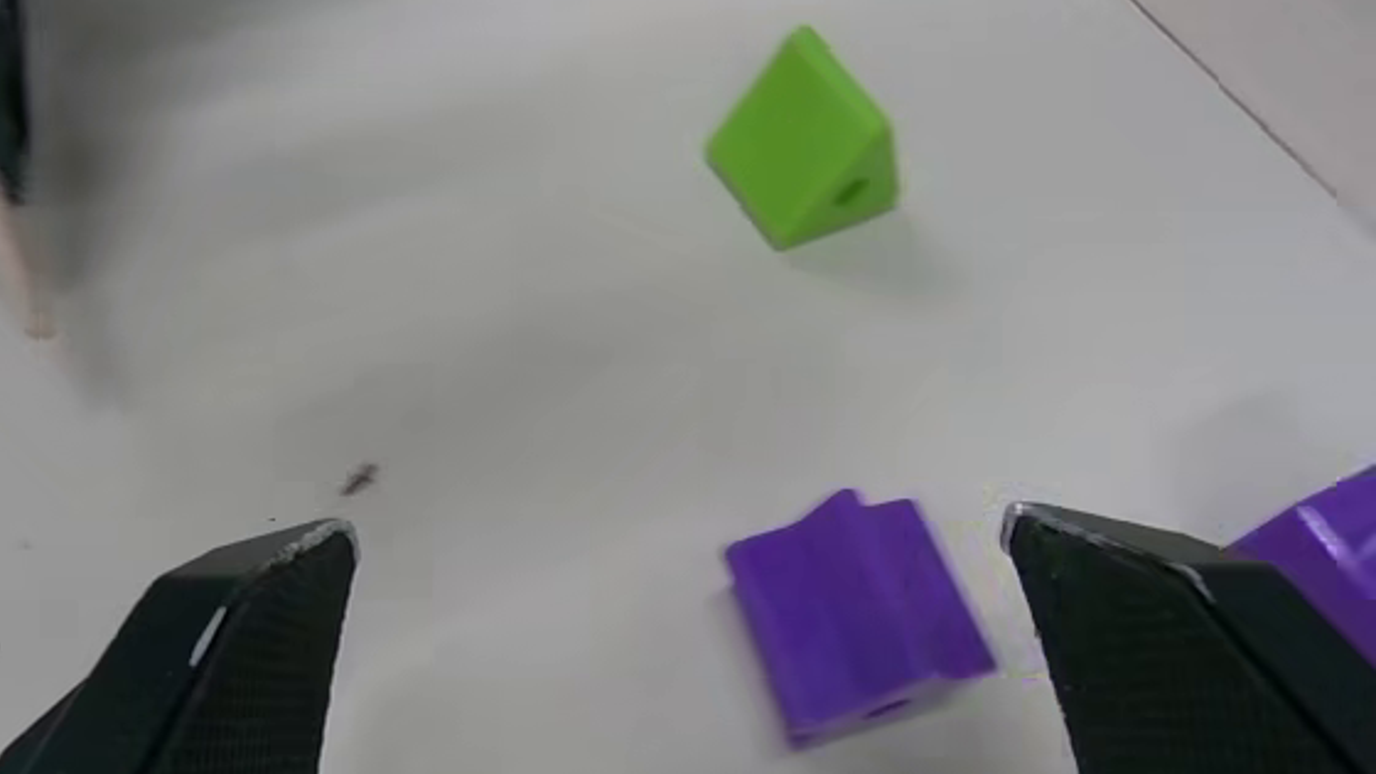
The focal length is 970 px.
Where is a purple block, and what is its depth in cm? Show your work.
Position in the image: (861, 622)
Edges: (813, 511), (895, 708)
Apparent size = sqrt((895 - 813)^2 + (708 - 511)^2) = 213 px
Real size ≈ 2.9 cm
Depth = focal length * real size / apparent size = 970 * 2.9 / 213 = 13.2 cm
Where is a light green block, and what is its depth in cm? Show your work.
Position in the image: (804, 148)
Edges: (752, 89), (863, 220)
Apparent size = sqrt((863 - 752)^2 + (220 - 89)^2) = 172 px
Real size ≈ 3.4 cm
Depth = focal length * real size / apparent size = 970 * 3.4 / 172 = 19.2 cm
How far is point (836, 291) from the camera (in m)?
0.19
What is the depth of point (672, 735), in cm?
14.1
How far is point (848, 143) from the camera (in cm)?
17.9
